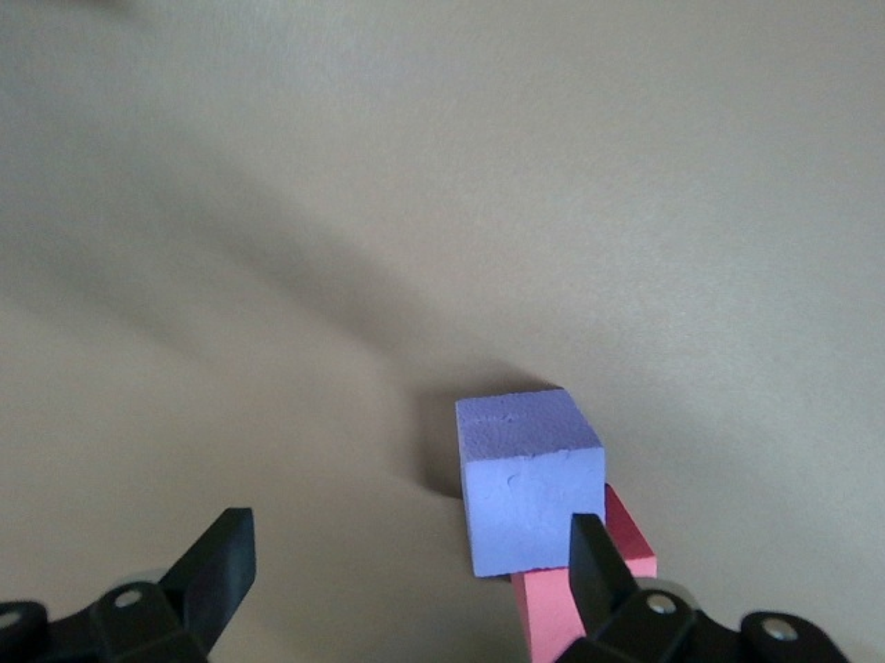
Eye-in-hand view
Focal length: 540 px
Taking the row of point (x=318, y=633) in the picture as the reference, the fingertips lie above it.
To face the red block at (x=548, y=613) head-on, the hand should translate 5.6 cm right and 7.0 cm down.
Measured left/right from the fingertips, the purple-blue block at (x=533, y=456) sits 4.5 cm right.
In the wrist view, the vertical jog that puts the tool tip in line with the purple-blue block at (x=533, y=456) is 0.9 cm up.
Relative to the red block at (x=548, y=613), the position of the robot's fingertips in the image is higher.
